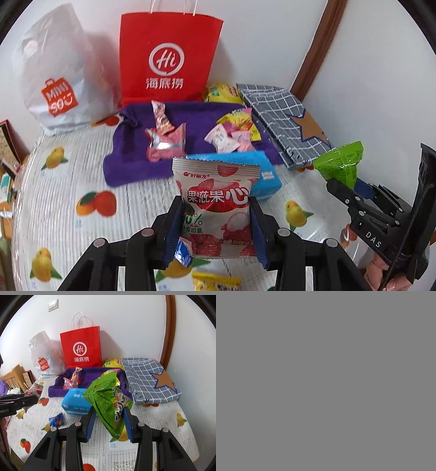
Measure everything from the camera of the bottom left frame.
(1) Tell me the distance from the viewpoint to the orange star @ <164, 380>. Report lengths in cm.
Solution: 36.8 cm
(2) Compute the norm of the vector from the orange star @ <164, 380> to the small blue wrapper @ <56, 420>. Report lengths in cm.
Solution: 51.3 cm
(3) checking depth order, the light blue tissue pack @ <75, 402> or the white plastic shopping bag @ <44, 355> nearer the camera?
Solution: the light blue tissue pack
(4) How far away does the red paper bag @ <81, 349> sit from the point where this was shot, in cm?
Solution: 40.7 cm
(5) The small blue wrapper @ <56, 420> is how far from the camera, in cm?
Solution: 22.6 cm
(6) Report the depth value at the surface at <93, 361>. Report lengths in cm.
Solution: 45.7 cm
